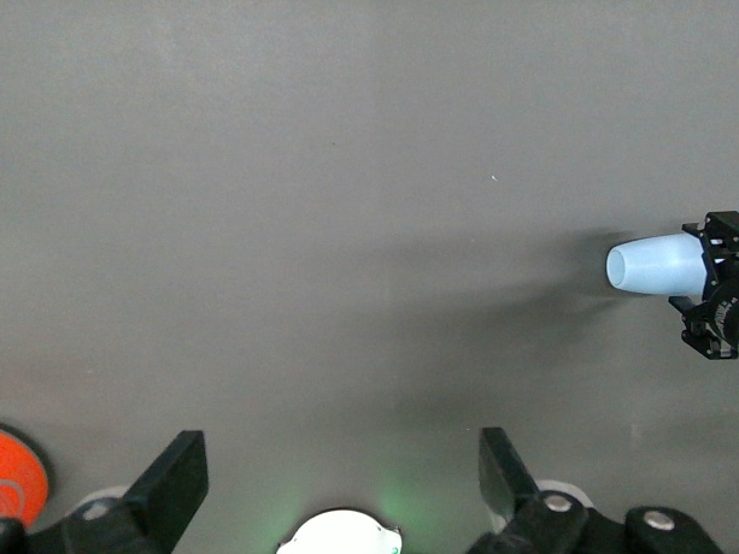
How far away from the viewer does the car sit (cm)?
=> Car not visible
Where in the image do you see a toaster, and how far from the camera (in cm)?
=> Not in view
Work out whether pixel (593, 37) or pixel (675, 524) is the more distant one.
=> Pixel (593, 37)
how far away is pixel (205, 200) from pixel (99, 101)
Report lengths in cm.
=> Around 14.4 cm
Can the camera see the cup right now?
=> Yes
